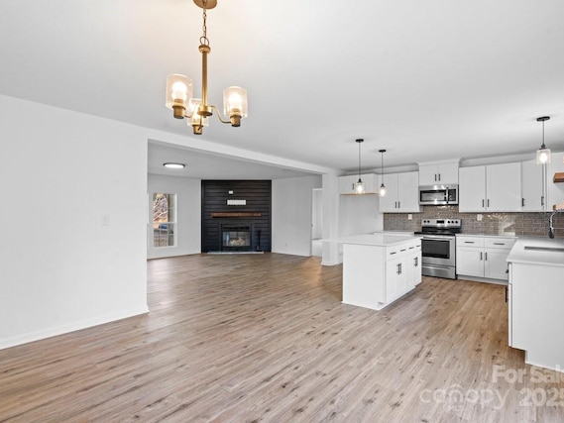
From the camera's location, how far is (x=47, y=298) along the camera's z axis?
315 cm

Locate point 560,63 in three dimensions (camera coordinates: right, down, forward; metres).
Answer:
(2.08, -1.10, 2.31)

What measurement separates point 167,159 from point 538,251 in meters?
6.43

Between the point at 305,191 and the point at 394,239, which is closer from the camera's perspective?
the point at 394,239

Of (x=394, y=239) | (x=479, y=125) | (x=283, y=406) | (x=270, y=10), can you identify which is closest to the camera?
(x=270, y=10)

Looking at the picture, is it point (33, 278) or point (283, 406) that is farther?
point (33, 278)

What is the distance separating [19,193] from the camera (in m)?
3.00

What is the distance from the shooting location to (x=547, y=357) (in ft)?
8.58

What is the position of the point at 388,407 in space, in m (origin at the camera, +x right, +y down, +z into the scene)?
(0.71, 1.32, 2.07)

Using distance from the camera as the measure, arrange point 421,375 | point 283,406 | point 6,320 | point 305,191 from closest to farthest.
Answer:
point 283,406 < point 421,375 < point 6,320 < point 305,191

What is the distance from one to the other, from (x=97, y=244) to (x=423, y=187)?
597 centimetres

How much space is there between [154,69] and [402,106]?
2.41m

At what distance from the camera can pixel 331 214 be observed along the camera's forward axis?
297 inches

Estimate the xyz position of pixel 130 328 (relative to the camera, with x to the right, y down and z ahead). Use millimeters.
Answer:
(-1709, 1317, 3417)

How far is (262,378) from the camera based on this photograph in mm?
2409

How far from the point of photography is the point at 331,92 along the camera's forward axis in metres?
2.83

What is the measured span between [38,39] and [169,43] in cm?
84

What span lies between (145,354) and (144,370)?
0.32 metres

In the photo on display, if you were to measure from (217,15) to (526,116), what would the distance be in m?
3.64

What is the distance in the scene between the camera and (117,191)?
368 centimetres

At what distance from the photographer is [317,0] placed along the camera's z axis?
1.61 meters

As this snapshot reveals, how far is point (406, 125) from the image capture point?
387cm
